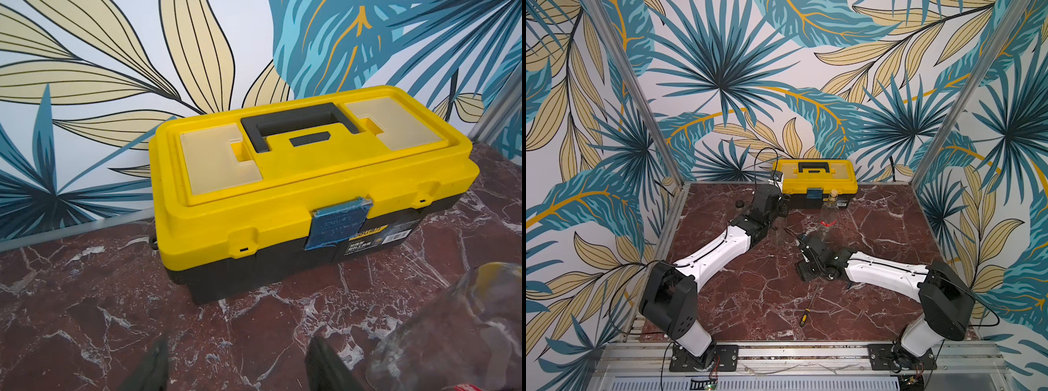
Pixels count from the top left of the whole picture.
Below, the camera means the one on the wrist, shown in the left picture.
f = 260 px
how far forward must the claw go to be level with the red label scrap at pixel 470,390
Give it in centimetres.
The remaining forward travel before the fingers are even with the red label scrap at pixel 470,390 is 5cm.
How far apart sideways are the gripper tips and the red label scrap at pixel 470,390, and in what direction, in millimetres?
The sideways correction needed to align the end effector with the red label scrap at pixel 470,390 is 171mm to the right.
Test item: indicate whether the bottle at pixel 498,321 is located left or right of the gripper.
To line up with the bottle at pixel 498,321, the gripper must shift right.
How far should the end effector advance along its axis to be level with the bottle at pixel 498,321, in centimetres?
The fingertips would come level with the bottle at pixel 498,321 after a forward move of 5cm.
